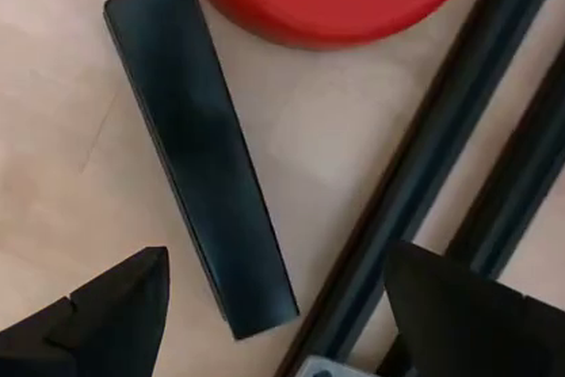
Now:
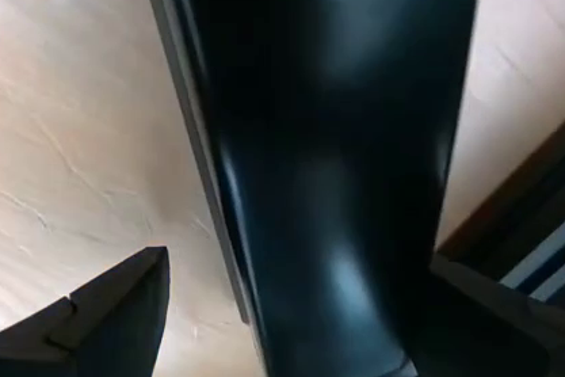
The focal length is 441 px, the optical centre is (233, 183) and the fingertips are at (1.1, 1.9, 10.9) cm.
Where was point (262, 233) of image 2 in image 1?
[208, 228]
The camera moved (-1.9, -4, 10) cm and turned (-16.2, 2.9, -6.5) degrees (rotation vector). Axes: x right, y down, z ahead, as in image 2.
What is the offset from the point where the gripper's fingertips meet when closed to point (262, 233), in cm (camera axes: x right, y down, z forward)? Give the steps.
In image 1: (208, 228)
Lens distortion: small
Without the rotation = (208, 228) rotated by (16.2, -2.9, 6.5) degrees = (187, 98)
Parallax in y = 98 − 233 = -135 px
Pixels from centre = 98 − 183 = -85 px
Depth = (focal length × move down − pixels from centre × move ahead) / parallax = (441 × (-4) − (-85) × 10) / (-135) = (-1764 − (-850)) / (-135) = -914 / (-135) = 6.8 cm
Right of the camera = (x − centre x) × depth / focal length = (262 − 233) × 6.8 / 441 = 0.4 cm
Down from the camera = (y − centre y) × depth / focal length = (233 − 183) × 6.8 / 441 = 0.8 cm
Offset = (right, down, depth) − fingertips = (0.4, 0.8, 6.8) − (1.1, 1.9, 10.9) = (-0.7, -1.1, -4.1) cm
If I closed now, would that point be between the fingertips? no
